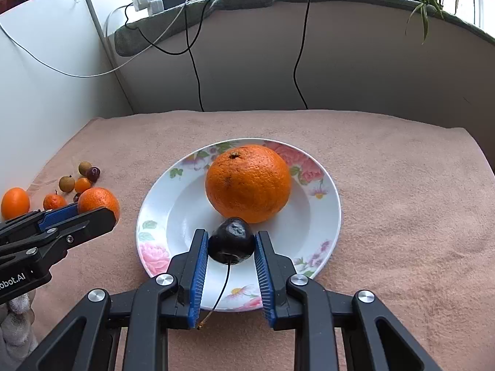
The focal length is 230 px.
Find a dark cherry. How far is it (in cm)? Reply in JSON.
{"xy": [231, 244], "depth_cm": 11.0}
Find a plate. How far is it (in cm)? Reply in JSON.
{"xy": [161, 220], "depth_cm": 20.6}
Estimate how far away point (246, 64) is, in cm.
41.5
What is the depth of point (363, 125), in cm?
26.8
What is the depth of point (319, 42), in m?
0.336
